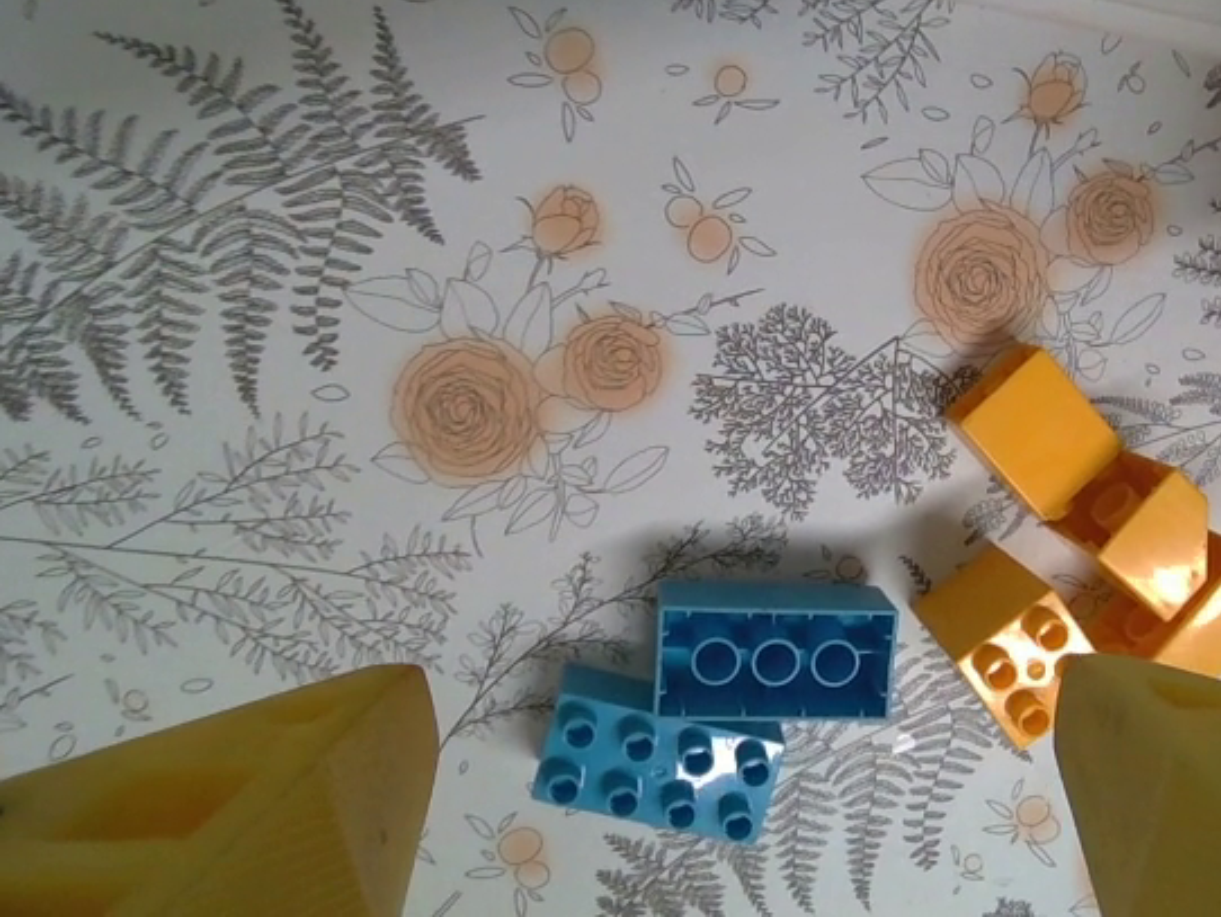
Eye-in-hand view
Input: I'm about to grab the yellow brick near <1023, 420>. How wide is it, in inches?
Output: 1.6 in
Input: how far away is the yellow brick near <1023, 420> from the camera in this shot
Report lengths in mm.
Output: 238 mm
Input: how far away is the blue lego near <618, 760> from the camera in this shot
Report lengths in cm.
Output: 23.4 cm
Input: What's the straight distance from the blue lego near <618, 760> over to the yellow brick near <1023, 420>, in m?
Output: 0.143 m
